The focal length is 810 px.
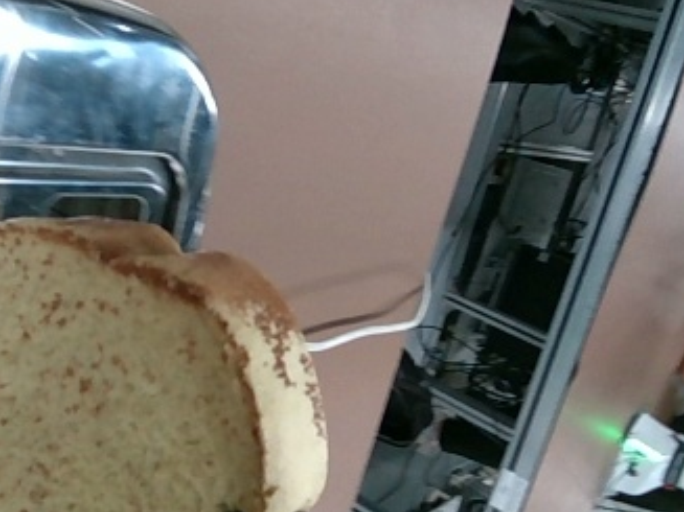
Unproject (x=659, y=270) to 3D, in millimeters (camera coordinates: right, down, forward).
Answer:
(627, 29, 1613)

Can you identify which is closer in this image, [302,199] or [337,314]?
[302,199]

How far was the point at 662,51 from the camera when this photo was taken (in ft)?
4.14

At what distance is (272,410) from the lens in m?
0.15

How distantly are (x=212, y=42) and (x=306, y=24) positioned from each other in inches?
3.35

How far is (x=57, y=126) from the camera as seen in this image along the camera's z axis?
0.712 ft

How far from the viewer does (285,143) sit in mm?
584

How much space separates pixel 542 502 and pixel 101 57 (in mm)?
1524

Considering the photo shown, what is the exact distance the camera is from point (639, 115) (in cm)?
129.4

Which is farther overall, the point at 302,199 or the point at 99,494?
the point at 302,199

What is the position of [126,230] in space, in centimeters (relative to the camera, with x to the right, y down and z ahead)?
(-4.9, -0.6, 18.3)

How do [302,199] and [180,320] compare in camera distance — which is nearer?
[180,320]

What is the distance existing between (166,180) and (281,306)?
0.372 ft

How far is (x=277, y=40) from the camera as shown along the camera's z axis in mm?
539

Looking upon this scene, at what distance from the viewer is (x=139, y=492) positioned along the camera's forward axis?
166 mm

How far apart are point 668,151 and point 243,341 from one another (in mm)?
1356

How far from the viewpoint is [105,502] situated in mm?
171

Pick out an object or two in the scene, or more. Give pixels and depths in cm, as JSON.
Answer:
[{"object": "bread", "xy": [74, 446], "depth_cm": 17.3}]
